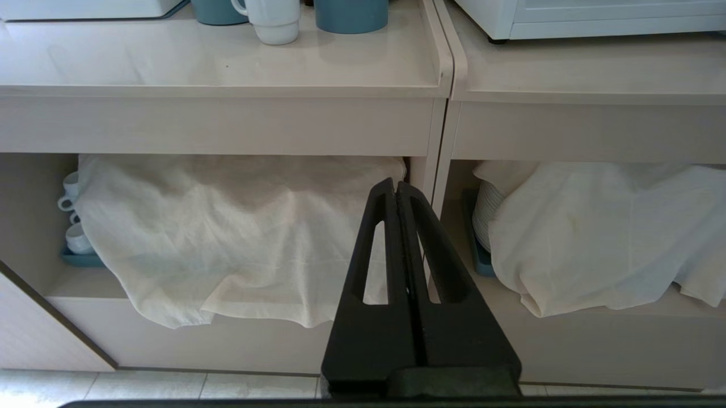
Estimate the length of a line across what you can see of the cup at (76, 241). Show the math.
Actual size: about 6.8 cm
Edge pixels: (70, 227), (83, 254)
Apparent size = sqrt((83 - 70)^2 + (254 - 227)^2) = 30 px
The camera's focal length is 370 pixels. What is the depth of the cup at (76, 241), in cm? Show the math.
Distance = focal length * actual size / apparent size = 370 * 6.8 / 30 = 83.9 cm
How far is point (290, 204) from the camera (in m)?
0.72
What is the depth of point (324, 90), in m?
0.44
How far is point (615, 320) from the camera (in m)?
0.79
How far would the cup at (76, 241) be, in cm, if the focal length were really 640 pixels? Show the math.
Distance = focal length * actual size / apparent size = 640 * 6.8 / 30 = 145.1 cm
